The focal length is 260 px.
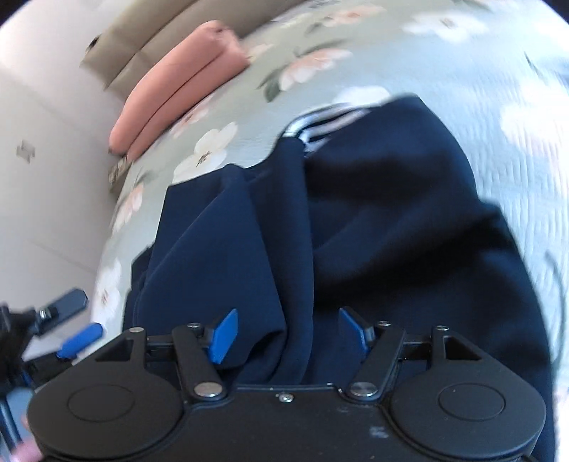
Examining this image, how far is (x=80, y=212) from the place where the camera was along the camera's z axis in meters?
1.195

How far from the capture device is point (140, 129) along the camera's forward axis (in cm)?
80.8

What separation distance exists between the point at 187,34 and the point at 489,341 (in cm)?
150.0

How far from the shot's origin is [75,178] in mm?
1212

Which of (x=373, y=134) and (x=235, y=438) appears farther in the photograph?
(x=373, y=134)

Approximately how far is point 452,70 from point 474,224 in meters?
0.295

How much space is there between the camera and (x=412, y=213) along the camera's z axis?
0.197 meters

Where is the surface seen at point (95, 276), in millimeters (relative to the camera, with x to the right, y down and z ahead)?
(-1043, 166, 1167)

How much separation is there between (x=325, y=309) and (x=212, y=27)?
891mm

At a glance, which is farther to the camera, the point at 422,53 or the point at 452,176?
the point at 422,53

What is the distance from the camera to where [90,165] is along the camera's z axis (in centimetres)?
134.6

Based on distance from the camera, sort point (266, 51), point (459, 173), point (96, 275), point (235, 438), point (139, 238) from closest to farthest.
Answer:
point (235, 438) < point (459, 173) < point (139, 238) < point (266, 51) < point (96, 275)

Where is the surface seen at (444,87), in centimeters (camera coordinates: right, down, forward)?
(21.9, -22.0, 27.0)

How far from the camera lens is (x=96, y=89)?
3.827ft

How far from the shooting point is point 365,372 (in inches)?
2.47

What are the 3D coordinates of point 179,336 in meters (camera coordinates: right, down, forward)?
(-0.037, 0.031, 0.083)

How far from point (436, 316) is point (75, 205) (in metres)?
1.705

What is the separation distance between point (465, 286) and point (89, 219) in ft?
5.583

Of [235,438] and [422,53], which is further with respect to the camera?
[422,53]

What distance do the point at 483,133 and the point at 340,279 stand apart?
209 mm

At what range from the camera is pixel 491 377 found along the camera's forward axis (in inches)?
1.94

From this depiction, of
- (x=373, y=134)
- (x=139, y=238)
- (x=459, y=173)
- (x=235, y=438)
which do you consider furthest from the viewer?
(x=139, y=238)

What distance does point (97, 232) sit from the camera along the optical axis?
127.2 centimetres
